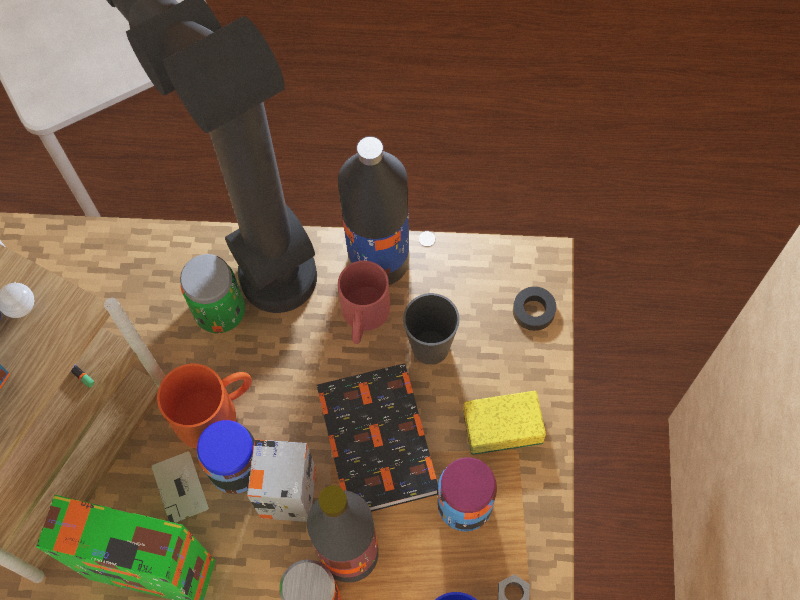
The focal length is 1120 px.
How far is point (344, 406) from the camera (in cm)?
151.1
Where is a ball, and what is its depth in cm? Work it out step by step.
Position in the image: (16, 300)
Edge pixels: (17, 283), (17, 317)
Size in the image = 317 − 283 = 34 px
Real size ≈ 3.8 cm
Depth = focal length × real size / size in the image = 1120 × 3.8 / 34 = 125.2 cm
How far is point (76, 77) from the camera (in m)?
2.243
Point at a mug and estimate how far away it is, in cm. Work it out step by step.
Position in the image: (197, 399)
Edge pixels: (185, 365), (223, 420)
Size in the image = √((223 − 185)² + (420 − 365)²) = 67 px
Real size ≈ 9.0 cm
Depth = focal length × real size / size in the image = 1120 × 9.0 / 67 = 150.4 cm
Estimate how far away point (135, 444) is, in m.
1.523
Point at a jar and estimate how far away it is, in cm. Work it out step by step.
Position in the image: (226, 455)
Edge pixels: (197, 452), (251, 459)
Size in the image = √((251 − 197)² + (459 − 452)²) = 54 px
Real size ≈ 6.9 cm
Depth = focal length × real size / size in the image = 1120 × 6.9 / 54 = 143.1 cm
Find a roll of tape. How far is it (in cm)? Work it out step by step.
Position in the image: (534, 320)
Edge pixels: (514, 303), (554, 313)
Size in the image = √((554 − 514)² + (313 − 303)²) = 41 px
Real size ≈ 5.7 cm
Depth = focal length × real size / size in the image = 1120 × 5.7 / 41 = 155.7 cm
